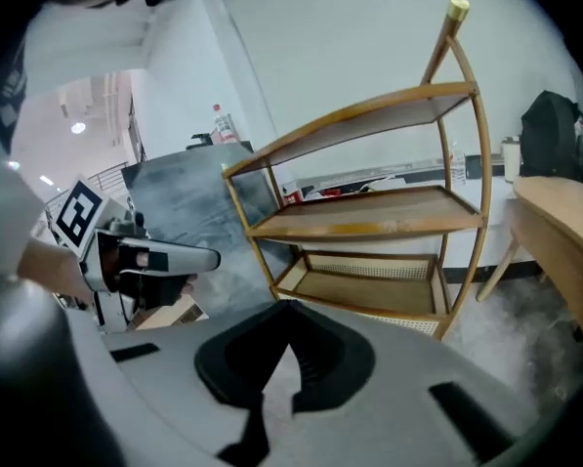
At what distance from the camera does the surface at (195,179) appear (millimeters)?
Somewhere near 407 millimeters.

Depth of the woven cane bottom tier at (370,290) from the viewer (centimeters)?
59.9 centimeters.

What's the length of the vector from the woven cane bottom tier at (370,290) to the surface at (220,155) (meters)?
My estimate is 0.835 meters.

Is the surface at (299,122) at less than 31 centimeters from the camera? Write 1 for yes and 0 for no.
0

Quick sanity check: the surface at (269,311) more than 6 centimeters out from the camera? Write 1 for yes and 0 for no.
1

